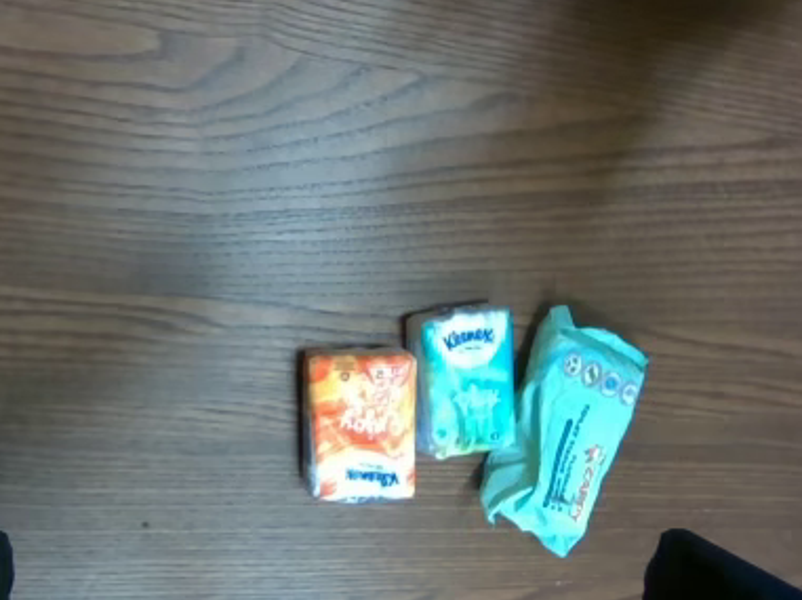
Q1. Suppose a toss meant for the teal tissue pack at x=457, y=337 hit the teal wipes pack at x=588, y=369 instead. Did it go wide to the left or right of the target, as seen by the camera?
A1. right

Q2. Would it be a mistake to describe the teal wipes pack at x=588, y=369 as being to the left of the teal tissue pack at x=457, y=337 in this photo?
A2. yes

